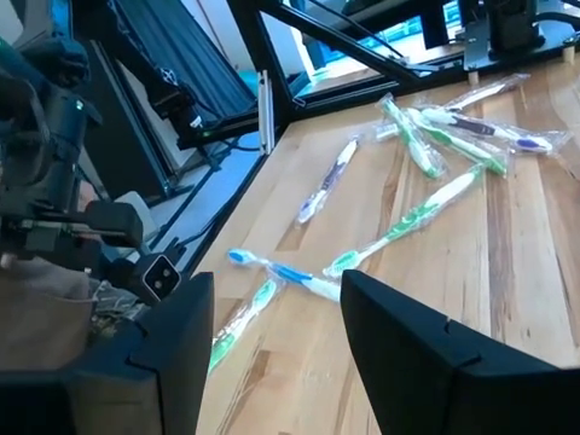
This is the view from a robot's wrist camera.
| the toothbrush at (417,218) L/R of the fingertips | right |
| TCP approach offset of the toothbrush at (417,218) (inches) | 10.4 |
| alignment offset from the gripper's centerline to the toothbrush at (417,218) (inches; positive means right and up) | 6.1, -3.2 |
